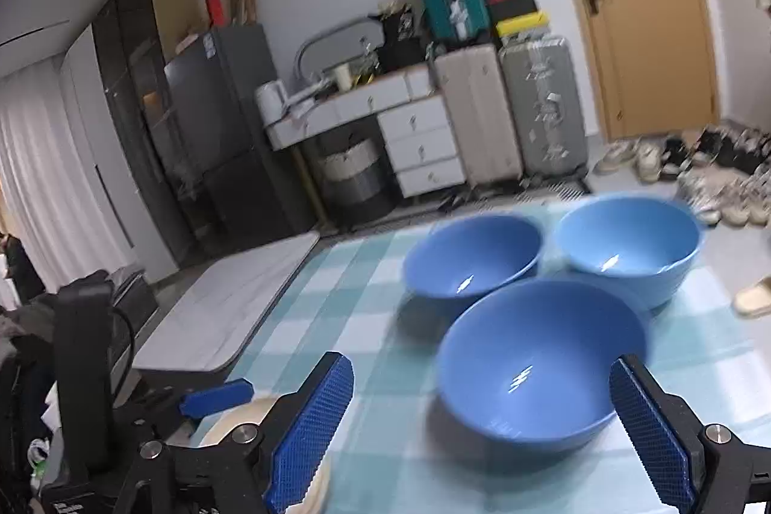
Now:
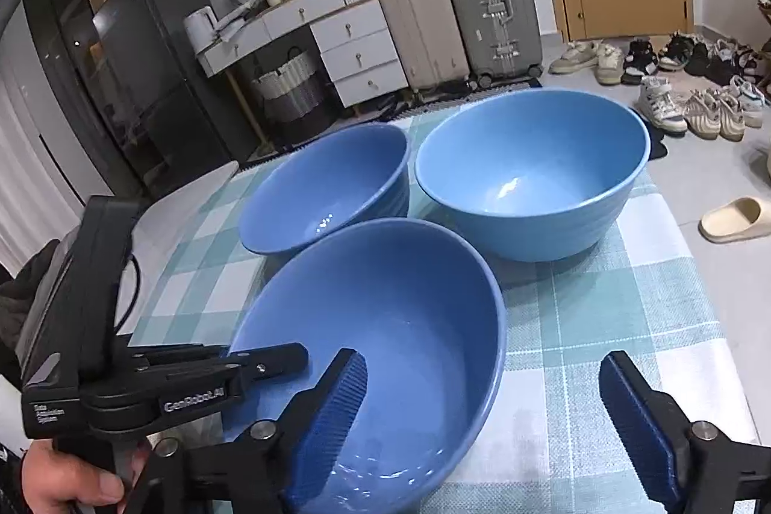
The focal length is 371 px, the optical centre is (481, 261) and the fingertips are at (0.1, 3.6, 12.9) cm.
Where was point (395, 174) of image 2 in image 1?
[539, 252]
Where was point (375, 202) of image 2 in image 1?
[528, 269]
